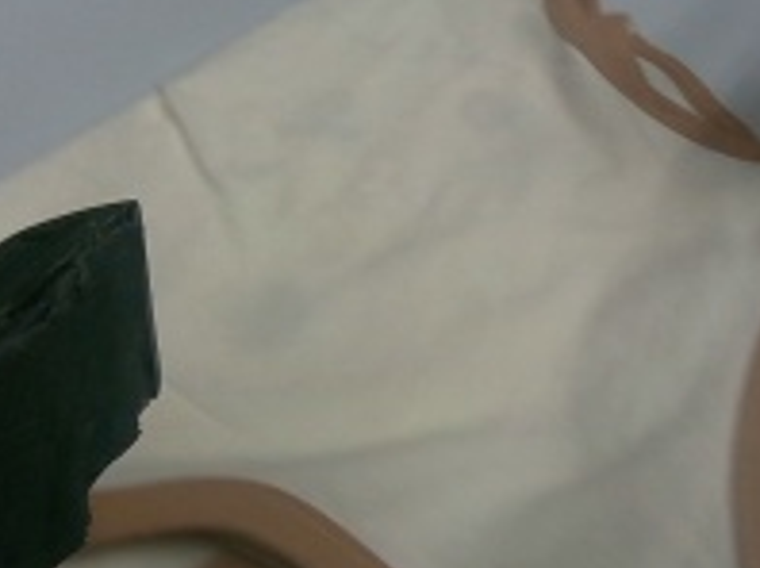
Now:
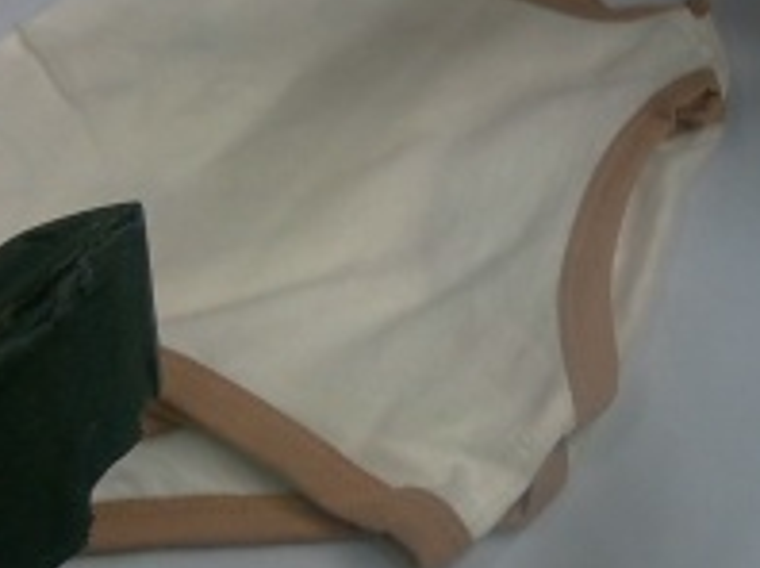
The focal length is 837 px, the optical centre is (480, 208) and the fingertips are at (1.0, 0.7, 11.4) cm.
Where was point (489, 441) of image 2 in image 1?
out of view
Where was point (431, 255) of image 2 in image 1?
[585, 418]
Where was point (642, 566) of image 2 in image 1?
out of view
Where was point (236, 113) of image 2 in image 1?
[378, 217]
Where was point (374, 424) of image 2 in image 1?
out of view
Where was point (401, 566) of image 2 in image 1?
out of view
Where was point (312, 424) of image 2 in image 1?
out of view
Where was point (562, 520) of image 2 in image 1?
out of view
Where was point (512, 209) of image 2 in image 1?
[671, 372]
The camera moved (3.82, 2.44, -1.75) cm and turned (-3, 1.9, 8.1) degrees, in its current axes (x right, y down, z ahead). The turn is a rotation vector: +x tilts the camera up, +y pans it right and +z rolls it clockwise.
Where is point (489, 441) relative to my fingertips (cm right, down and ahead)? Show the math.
Same point in image 1: out of view, so can't triangulate
Estimated depth ≈ 19.0 cm
Right of the camera = (x − centre x) × depth ÷ focal length = (489 − 480) × 19.0 ÷ 837 = 0.2 cm
Down from the camera = (y − centre y) × depth ÷ focal length = (441 − 208) × 19.0 ÷ 837 = 5.3 cm
From the fingertips = (right, down, depth) − fingertips = (0.2, 5.3, 19.0) − (1.0, 0.7, 11.4) = (-0.8, 4.6, 7.6) cm
Would the fingertips close on that exact spot? no
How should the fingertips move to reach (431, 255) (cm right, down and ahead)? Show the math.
Same point in image 1: (585, 418)
Lens distortion: small
Without the rotation = (585, 418) rotated by (3, -1.9, -8.1) degrees = (581, 357)
Disparity in x = 581 − 431 = 150 px
Pixels from centre = 581 − 480 = 101 px
Depth = (focal length × move right − pixels from centre × move ahead) ÷ disparity = (837 × 3.82 − 101 × (-1.75)) ÷ 150 = (3197.34 − (-176.75)) ÷ 150 = 3374.09 ÷ 150 = 22.5 cm
Right of the camera = (x − centre x) × depth ÷ focal length = (431 − 480) × 22.5 ÷ 837 = -1.3 cm
Down from the camera = (y − centre y) × depth ÷ focal length = (255 − 208) × 22.5 ÷ 837 = 1.3 cm
From the fingertips = (right, down, depth) − fingertips = (-1.3, 1.3, 22.5) − (1.0, 0.7, 11.4) = (-2.3, 0.6, 11.1) cm
Would the fingertips close on that exact spot? no
